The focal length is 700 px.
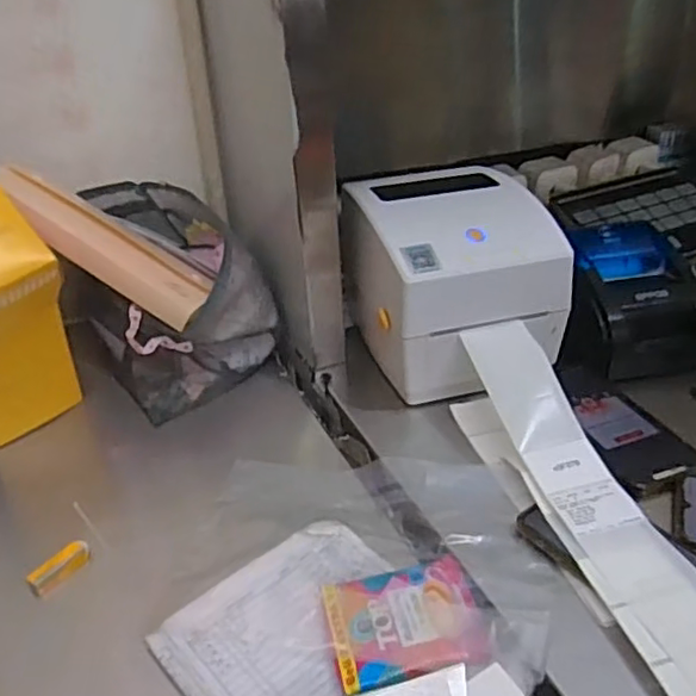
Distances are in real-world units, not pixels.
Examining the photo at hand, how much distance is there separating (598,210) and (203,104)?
54.3cm

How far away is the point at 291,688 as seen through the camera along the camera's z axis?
1.493 feet

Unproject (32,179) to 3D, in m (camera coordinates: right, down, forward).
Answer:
(-0.326, -0.175, 0.724)

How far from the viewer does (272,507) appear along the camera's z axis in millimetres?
613

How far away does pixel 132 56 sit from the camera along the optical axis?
0.821 m

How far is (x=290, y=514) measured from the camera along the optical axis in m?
0.602

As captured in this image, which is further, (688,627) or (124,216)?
(124,216)

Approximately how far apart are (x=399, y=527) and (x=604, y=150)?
0.793 m

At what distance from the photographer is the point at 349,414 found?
27.27 inches

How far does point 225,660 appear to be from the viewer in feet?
1.555

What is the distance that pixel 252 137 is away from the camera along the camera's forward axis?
87.7 cm

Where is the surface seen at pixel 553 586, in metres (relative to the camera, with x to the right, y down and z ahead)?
(0.144, 0.168, 0.491)

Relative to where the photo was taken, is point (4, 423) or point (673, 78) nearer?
point (4, 423)

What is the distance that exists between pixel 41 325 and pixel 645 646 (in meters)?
0.605

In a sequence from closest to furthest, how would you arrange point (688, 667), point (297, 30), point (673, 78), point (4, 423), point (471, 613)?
point (688, 667), point (471, 613), point (297, 30), point (4, 423), point (673, 78)

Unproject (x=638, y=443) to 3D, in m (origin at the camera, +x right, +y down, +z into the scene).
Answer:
(0.251, 0.083, 0.606)

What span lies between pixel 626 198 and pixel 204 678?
83.2cm

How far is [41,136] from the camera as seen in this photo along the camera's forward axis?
831mm

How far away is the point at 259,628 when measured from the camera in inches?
19.52

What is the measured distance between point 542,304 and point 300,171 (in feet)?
0.846

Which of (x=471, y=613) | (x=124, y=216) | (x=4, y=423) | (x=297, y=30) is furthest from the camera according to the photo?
(x=124, y=216)

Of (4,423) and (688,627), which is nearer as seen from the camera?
(688,627)

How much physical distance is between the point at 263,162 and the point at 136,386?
326 mm
